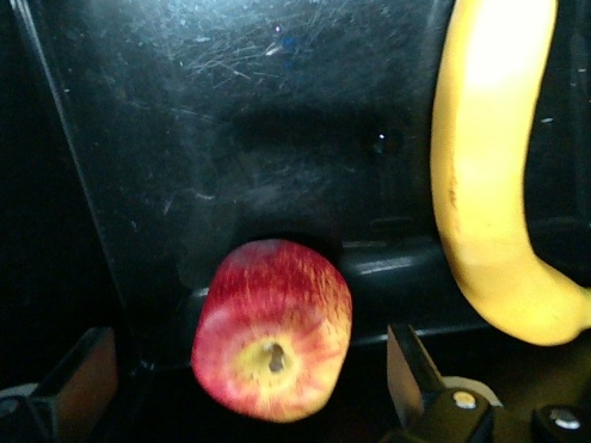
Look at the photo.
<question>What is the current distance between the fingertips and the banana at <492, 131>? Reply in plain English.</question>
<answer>Right now, the banana at <492, 131> is 0.120 meters from the gripper tips.</answer>
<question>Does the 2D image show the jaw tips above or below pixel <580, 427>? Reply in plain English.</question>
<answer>In the 2D image, the jaw tips are above pixel <580, 427>.</answer>
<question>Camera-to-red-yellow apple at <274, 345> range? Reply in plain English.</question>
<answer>The distance between the lens and the red-yellow apple at <274, 345> is 0.183 meters.</answer>
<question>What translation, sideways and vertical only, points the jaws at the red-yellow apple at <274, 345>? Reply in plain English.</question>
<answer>Aligning the claw with the red-yellow apple at <274, 345> in the gripper's own frame takes 0.007 meters right and 0.012 meters down.</answer>
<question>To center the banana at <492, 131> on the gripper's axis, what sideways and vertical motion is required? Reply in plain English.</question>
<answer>To center the banana at <492, 131> on the tool axis, the gripper moves 0.092 meters right and 0.072 meters up.</answer>
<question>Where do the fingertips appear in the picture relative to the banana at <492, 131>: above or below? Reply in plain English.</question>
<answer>In the picture, the fingertips are below the banana at <492, 131>.</answer>
